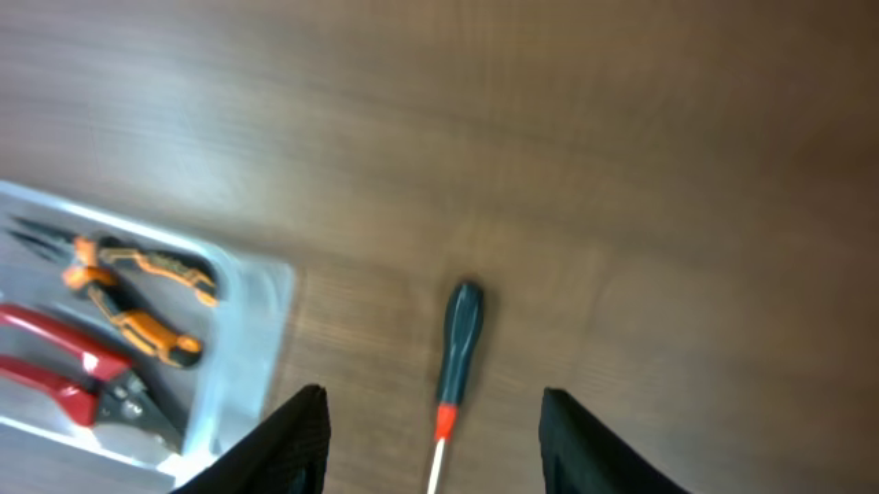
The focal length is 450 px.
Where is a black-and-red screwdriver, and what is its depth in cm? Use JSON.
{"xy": [464, 302], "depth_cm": 26.6}
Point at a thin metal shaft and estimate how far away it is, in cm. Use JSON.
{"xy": [441, 443], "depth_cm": 27.8}
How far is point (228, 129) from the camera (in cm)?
29.1
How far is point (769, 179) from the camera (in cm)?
27.0
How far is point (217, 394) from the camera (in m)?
0.289
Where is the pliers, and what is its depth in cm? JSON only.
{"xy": [111, 400], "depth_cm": 27.9}
